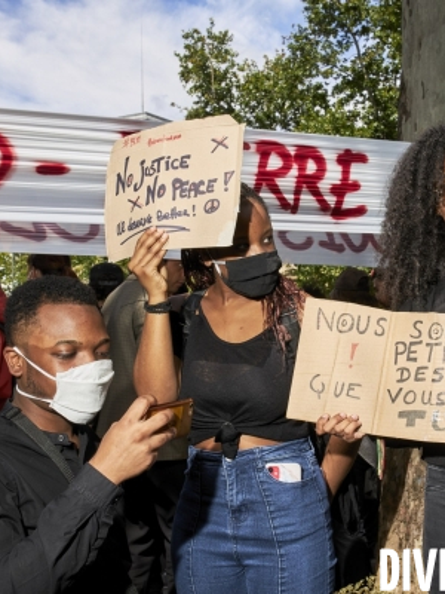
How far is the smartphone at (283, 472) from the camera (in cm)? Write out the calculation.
Edges: (265, 467), (301, 467)
True span across the line of sight ≈ 11.5 cm
Span in the image = 301 − 265 = 36 px
Focal length ≈ 840 px
Depth = focal length × true span / span in the image = 840 × 11.5 / 36 = 268.3 cm
